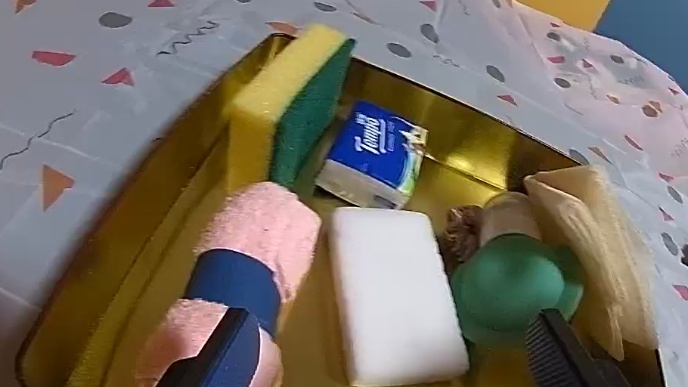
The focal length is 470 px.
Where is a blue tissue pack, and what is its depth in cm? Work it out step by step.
Position in the image: (375, 156)
Opposite edges: (333, 140), (416, 180)
Span in the image = √((416 − 333)² + (180 − 140)²) = 92 px
Real span ≈ 5.3 cm
Distance = focal length × real span ÷ span in the image = 470 × 5.3 ÷ 92 = 27.1 cm
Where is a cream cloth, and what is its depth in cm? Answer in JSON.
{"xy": [599, 251], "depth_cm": 21.2}
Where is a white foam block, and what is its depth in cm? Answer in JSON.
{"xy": [395, 297], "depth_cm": 22.0}
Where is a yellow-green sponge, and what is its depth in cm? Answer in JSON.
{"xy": [288, 106], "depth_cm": 21.6}
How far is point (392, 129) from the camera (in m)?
0.296
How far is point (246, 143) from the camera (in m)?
0.218
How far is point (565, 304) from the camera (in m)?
0.215
